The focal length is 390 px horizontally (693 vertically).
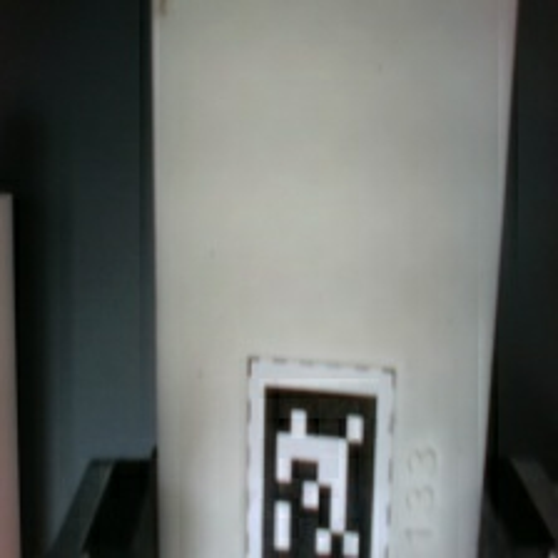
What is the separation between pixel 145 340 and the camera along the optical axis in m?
0.236

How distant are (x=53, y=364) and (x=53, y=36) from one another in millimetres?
107

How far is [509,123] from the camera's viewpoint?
22.4cm

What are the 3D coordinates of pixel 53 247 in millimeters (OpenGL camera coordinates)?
(-134, 9, -231)

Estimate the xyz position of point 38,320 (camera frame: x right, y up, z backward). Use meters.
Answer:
(-0.145, -0.015, -0.234)

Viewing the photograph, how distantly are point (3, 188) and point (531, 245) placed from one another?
0.309 meters

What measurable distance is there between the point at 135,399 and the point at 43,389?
55mm

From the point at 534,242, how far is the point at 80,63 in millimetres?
267

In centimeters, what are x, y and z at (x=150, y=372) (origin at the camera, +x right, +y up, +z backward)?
(-8.0, -3.3, -23.7)

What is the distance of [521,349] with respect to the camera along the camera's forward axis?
239 mm

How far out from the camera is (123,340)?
0.772 ft

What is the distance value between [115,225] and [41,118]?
0.173 feet

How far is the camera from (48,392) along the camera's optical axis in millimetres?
237

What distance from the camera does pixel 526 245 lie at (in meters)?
0.232

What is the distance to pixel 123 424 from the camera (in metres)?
0.239

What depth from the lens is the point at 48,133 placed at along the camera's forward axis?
22.5cm

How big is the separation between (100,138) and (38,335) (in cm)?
7.7

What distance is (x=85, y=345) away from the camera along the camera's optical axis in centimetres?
23.5
